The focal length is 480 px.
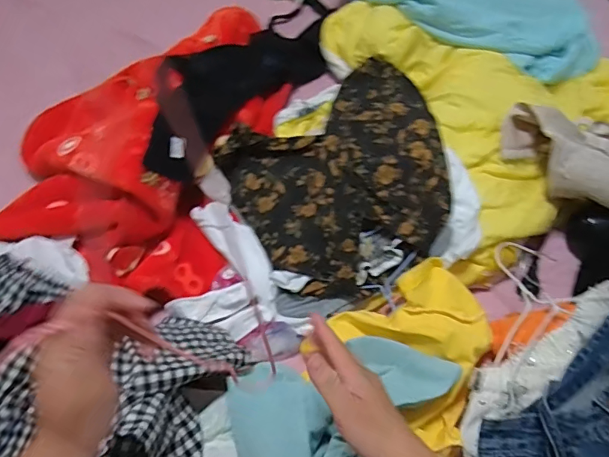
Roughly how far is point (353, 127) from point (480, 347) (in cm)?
39.5

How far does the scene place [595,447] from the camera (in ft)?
1.776

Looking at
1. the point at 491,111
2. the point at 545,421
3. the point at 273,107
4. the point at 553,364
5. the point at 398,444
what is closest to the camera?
the point at 398,444

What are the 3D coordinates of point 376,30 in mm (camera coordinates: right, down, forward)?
(134, -365, 870)

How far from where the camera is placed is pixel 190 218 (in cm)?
81.2

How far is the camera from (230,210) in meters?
0.787

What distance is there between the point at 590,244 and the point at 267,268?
0.506 meters

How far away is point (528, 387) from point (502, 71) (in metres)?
0.516

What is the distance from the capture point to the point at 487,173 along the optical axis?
2.375 feet

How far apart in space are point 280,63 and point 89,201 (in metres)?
0.442

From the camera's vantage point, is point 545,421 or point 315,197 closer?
point 545,421

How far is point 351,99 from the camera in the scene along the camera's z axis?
844mm

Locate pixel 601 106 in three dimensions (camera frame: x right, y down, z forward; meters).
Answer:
(0.548, -0.226, 0.845)

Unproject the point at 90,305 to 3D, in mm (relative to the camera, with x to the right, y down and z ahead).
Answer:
(-125, 45, 289)

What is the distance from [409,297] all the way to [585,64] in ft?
2.046

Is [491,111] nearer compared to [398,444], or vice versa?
[398,444]

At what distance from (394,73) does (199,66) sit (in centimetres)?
35.2

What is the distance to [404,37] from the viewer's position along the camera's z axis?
0.836 metres

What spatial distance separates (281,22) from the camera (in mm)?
1077

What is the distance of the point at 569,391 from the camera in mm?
563

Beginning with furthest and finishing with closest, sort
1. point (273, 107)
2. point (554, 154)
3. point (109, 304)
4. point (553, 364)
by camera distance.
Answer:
point (273, 107), point (554, 154), point (553, 364), point (109, 304)

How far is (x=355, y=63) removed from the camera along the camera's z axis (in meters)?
0.885

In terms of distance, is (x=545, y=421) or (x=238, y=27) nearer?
(x=545, y=421)
